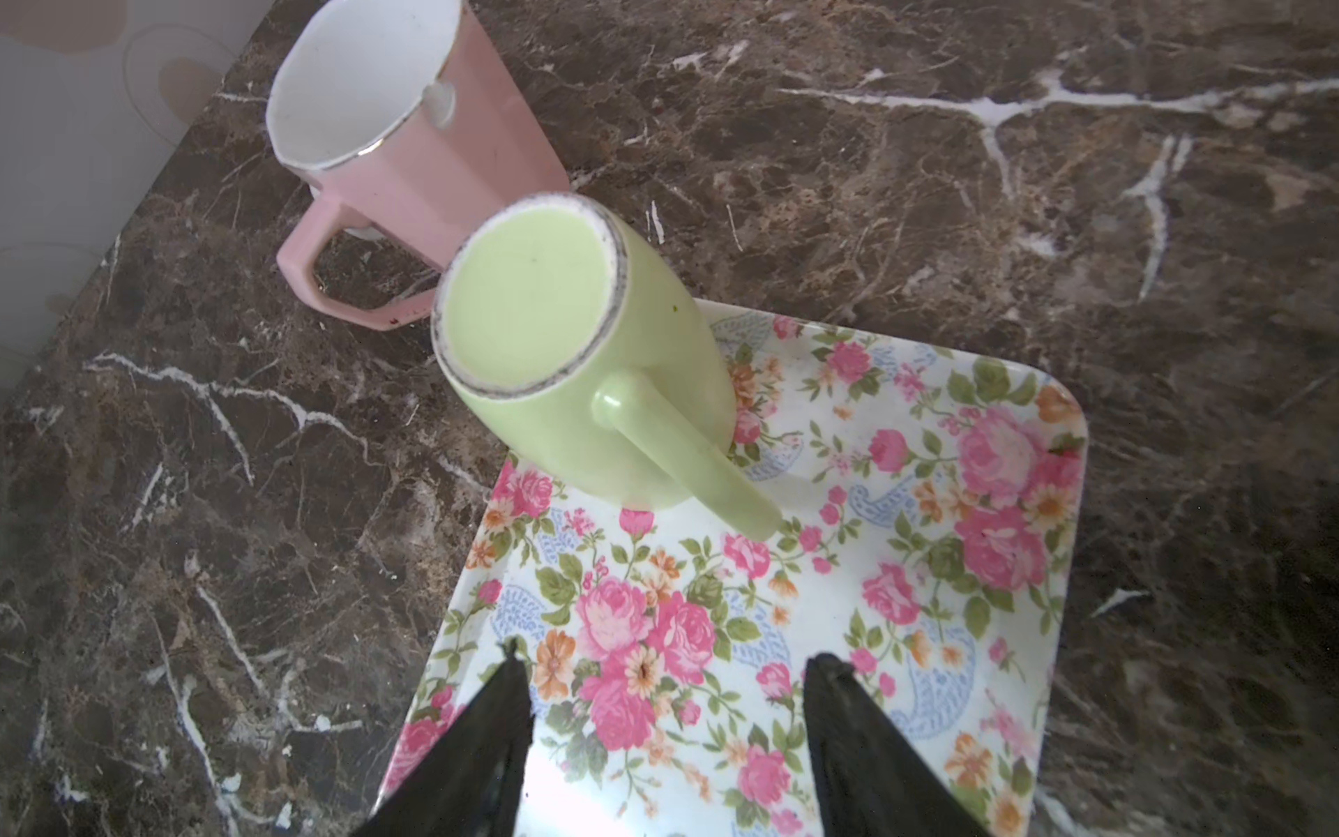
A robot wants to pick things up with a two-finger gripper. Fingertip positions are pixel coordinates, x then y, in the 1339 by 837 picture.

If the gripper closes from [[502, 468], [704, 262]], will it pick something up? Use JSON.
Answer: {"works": true}

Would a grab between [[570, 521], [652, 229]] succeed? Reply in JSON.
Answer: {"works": true}

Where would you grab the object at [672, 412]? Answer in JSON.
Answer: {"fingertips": [[585, 518], [668, 236]]}

